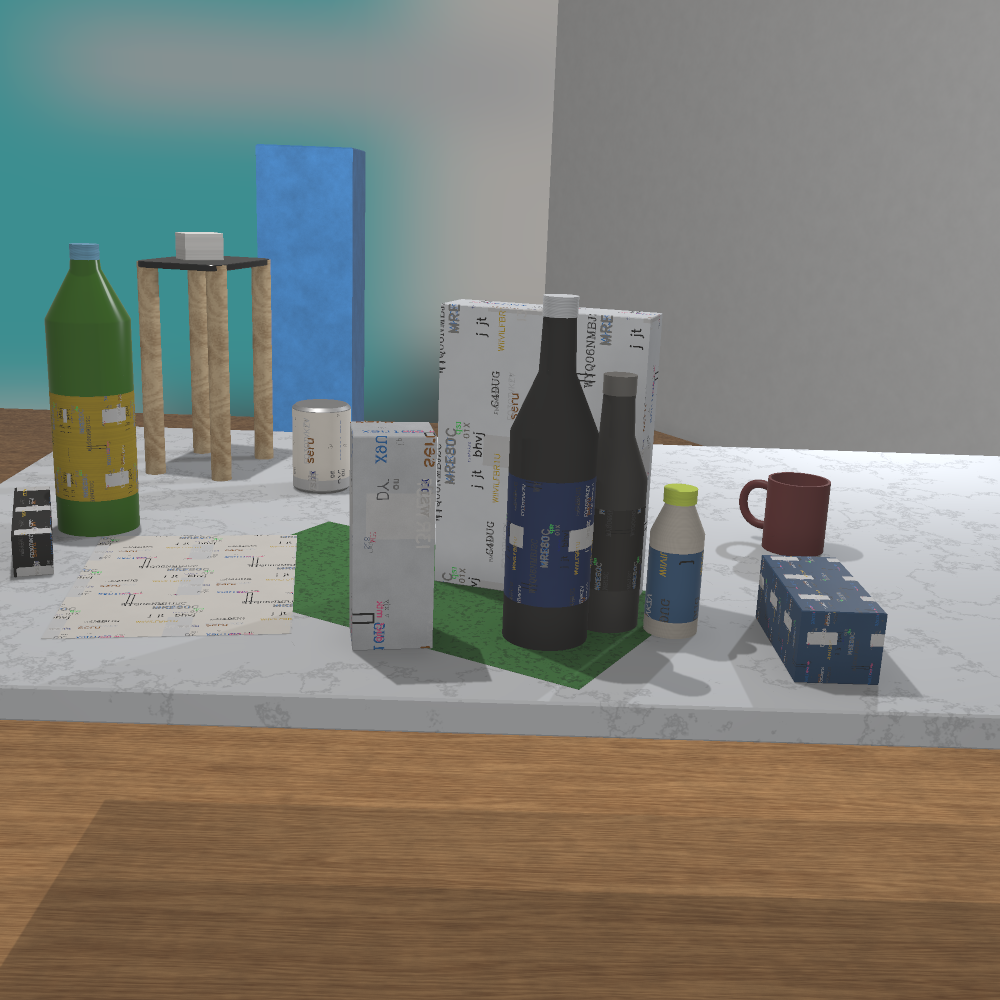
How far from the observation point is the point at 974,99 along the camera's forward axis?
4.005m

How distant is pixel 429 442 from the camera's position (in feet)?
3.141

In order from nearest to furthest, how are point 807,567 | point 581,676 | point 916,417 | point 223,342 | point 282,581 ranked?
1. point 581,676
2. point 807,567
3. point 282,581
4. point 223,342
5. point 916,417

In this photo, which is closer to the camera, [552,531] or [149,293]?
[552,531]

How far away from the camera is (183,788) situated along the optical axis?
223.4 cm

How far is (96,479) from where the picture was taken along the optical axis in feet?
4.138

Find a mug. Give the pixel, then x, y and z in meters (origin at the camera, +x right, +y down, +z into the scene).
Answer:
(791, 512), at (0.322, 0.014, 1.288)

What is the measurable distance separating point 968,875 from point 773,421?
10.311ft

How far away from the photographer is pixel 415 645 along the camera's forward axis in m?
1.003

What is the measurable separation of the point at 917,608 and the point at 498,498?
1.403ft

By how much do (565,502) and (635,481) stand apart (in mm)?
82

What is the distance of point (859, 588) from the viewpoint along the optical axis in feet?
3.307

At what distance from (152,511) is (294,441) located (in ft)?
0.660

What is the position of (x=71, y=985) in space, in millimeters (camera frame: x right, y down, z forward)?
(-618, 700, 1685)

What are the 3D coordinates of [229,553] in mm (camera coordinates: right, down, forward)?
(-287, 57, 1237)

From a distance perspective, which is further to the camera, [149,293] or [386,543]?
[149,293]

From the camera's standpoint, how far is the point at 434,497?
97.1 centimetres

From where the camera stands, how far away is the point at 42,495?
50.07 inches
